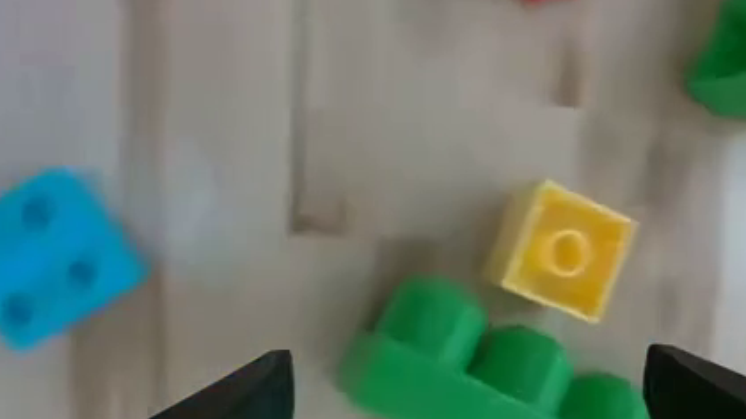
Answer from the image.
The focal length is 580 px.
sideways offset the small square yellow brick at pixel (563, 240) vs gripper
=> right: 0.028 m
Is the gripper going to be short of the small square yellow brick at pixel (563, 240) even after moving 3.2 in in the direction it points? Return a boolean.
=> false
